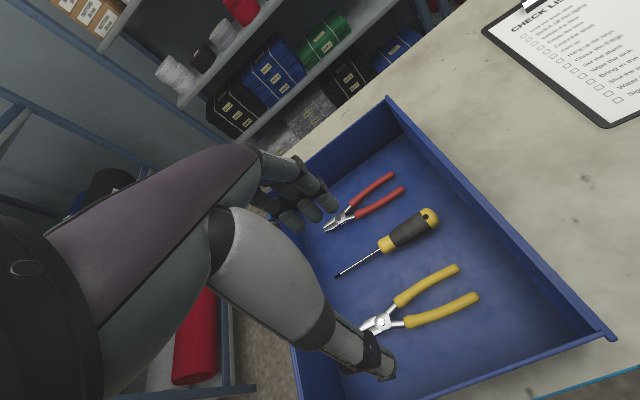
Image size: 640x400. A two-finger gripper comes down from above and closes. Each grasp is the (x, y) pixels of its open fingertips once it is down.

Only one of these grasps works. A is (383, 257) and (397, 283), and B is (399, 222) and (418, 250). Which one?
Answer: B

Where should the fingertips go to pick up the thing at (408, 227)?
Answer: [[390, 229], [418, 251]]

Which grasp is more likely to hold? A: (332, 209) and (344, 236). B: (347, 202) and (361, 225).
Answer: B

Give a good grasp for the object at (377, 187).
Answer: [[352, 193], [371, 225]]

